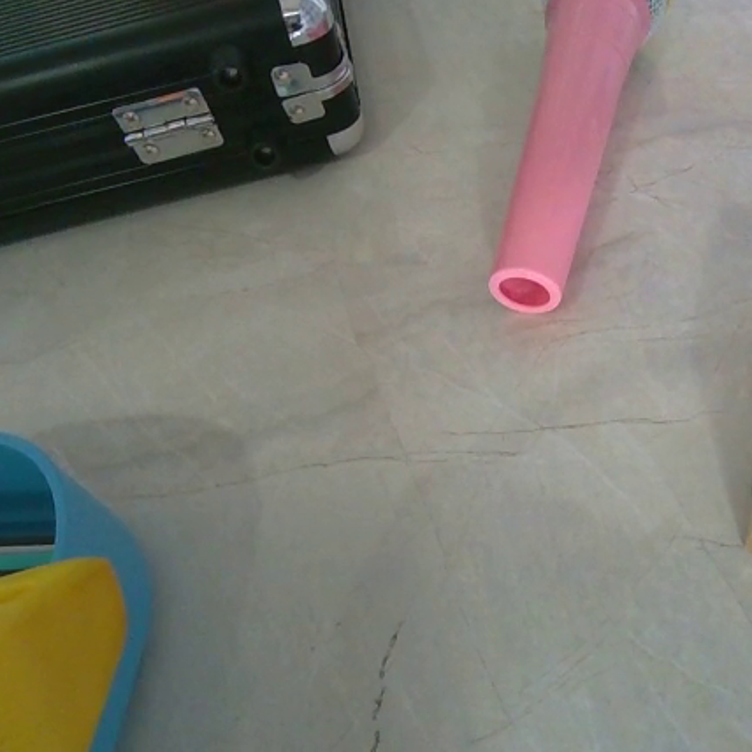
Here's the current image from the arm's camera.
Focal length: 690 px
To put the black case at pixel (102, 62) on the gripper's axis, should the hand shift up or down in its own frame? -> It's up.
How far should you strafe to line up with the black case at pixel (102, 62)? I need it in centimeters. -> Close to 11.8 cm left.
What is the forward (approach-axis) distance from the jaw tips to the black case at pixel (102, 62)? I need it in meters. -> Estimated 0.174 m.
